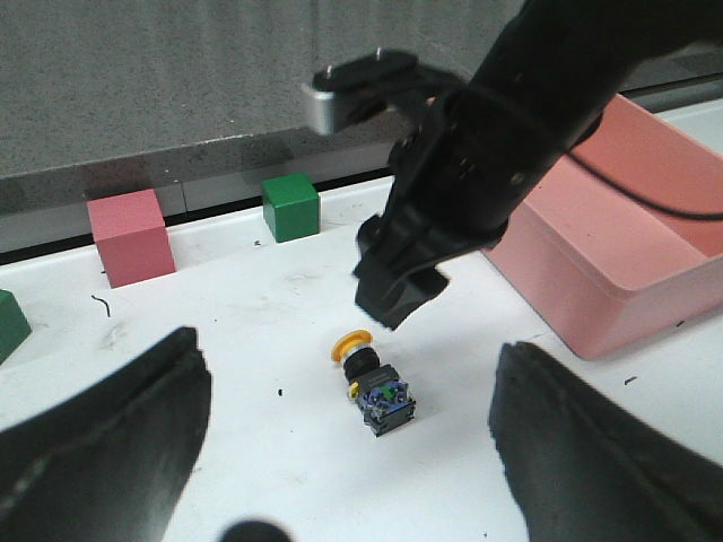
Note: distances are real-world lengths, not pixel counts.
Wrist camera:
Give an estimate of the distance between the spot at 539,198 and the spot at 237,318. 37.7 centimeters
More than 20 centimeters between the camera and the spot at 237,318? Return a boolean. true
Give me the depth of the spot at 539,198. 65.3 centimeters
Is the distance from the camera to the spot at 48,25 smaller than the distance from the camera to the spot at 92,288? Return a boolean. false
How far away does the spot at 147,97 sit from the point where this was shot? 59.5 centimeters
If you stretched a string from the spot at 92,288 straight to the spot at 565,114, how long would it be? 44.4 centimeters
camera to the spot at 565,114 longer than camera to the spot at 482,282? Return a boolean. false
